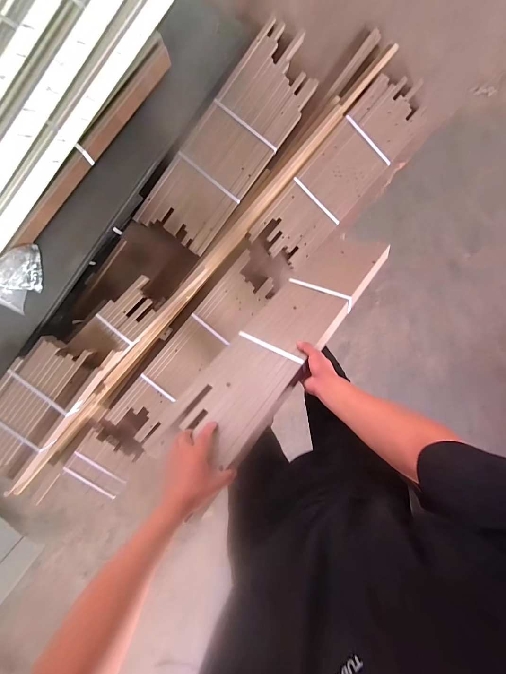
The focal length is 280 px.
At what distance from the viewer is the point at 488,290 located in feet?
4.947

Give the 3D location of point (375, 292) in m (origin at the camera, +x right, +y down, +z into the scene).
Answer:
(0.600, -0.216, 1.379)

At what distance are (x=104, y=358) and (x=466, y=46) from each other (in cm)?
207.3

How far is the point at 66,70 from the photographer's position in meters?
0.793

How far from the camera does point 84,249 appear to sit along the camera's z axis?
39.91 inches

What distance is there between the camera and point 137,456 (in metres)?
1.277

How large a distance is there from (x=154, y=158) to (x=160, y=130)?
89mm

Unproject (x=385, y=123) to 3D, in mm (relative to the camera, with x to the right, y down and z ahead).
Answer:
(540, -869, 1148)

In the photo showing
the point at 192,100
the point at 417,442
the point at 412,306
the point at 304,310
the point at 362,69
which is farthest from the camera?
the point at 412,306

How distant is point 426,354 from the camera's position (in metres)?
1.500

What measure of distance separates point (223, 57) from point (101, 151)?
56.3 centimetres

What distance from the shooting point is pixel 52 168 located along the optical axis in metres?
0.862

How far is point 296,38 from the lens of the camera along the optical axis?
1110 mm

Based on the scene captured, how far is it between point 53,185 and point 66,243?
178mm

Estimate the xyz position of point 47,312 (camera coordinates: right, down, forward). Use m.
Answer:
(-0.744, -0.090, 1.021)

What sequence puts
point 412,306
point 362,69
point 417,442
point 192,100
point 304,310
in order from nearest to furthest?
1. point 417,442
2. point 304,310
3. point 192,100
4. point 362,69
5. point 412,306

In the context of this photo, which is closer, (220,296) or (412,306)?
(220,296)

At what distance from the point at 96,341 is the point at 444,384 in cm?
171.3

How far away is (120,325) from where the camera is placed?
1040 mm

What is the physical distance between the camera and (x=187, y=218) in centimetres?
110.8

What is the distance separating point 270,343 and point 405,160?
1.161 metres

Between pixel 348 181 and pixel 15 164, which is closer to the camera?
pixel 15 164

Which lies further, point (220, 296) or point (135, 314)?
point (220, 296)
